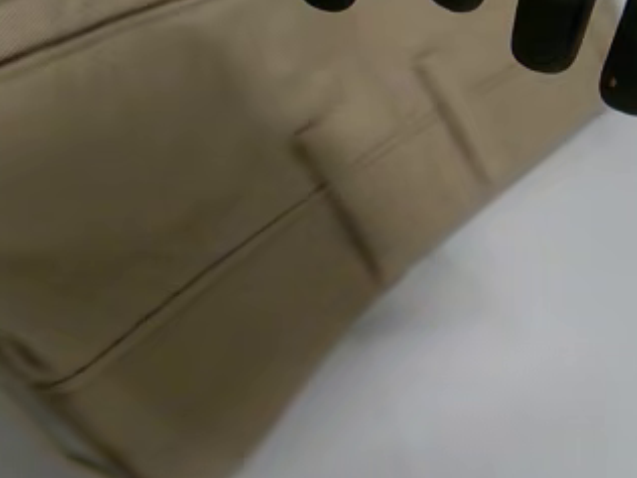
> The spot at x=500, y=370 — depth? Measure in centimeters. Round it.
~27 centimeters
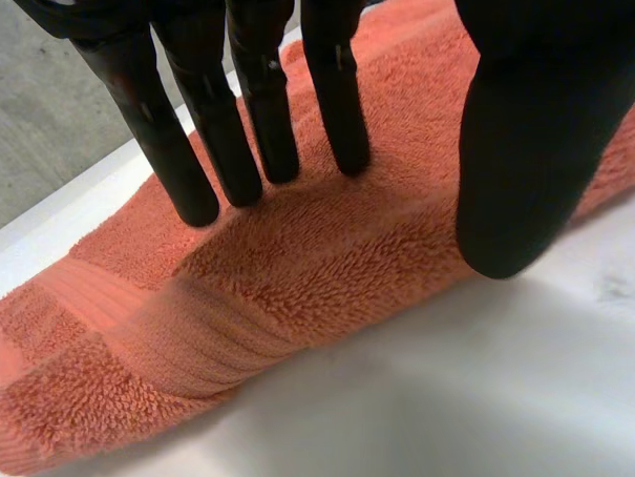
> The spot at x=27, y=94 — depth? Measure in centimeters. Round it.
~56 centimeters
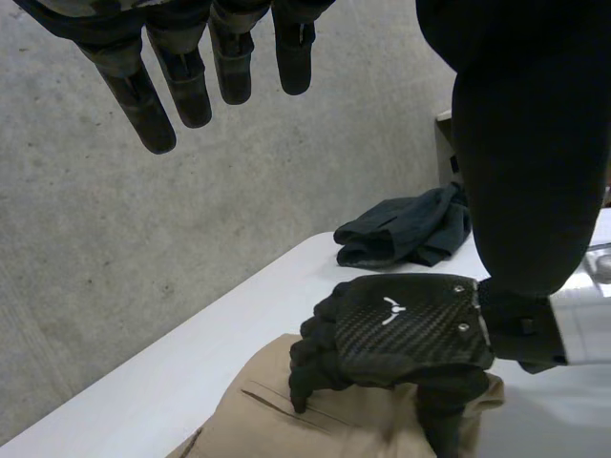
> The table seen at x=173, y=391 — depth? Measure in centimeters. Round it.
~50 centimeters
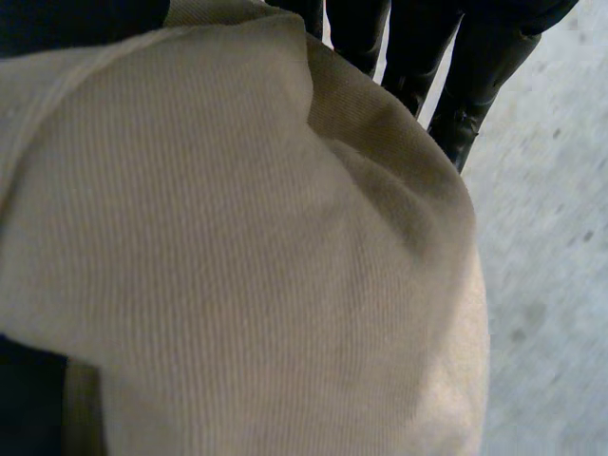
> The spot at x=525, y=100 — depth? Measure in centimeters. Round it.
~48 centimeters
